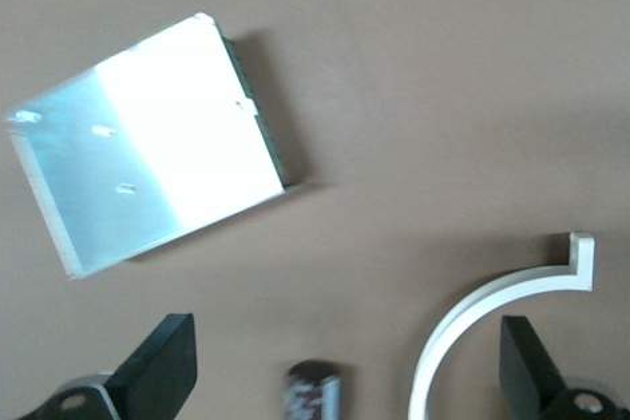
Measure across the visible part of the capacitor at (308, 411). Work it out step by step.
Actual size ≈ 2.9 cm
Edges: (285, 411), (339, 411)
Size in the image = 339 - 285 = 54 px
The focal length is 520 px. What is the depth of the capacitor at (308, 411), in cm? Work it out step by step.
Distance = focal length × actual size / size in the image = 520 × 2.9 / 54 = 27.9 cm
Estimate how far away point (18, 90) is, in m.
0.322
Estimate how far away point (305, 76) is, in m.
0.293
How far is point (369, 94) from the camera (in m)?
0.288
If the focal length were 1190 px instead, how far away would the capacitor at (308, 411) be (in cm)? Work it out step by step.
Distance = focal length × actual size / size in the image = 1190 × 2.9 / 54 = 63.9 cm
